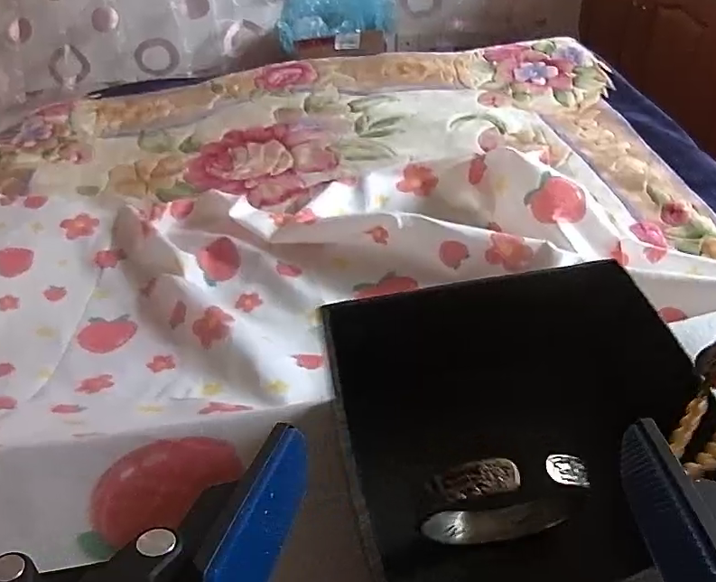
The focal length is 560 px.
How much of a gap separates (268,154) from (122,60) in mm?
1143

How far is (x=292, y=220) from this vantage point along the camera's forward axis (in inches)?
29.66

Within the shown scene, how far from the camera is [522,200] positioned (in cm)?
68.0

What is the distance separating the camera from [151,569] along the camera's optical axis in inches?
2.80

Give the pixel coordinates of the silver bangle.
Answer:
(495, 501)

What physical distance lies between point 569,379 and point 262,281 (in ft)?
1.70

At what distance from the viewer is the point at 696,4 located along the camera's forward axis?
1.28 meters

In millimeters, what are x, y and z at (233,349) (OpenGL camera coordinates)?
(-132, -60, -571)

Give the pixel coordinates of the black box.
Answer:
(513, 370)

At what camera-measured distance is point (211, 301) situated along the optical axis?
2.087 ft

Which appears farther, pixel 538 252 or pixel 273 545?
pixel 538 252

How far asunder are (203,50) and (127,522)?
1846 millimetres

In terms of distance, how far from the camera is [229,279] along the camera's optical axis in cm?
70.9

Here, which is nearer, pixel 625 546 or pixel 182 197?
pixel 625 546

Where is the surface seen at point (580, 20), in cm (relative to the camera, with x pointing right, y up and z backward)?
(84.3, 109.1, -189.8)

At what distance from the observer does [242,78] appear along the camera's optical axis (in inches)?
45.86

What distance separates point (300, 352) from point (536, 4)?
1818 millimetres

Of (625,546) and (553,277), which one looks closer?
(625,546)

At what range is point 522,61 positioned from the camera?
117.2 cm
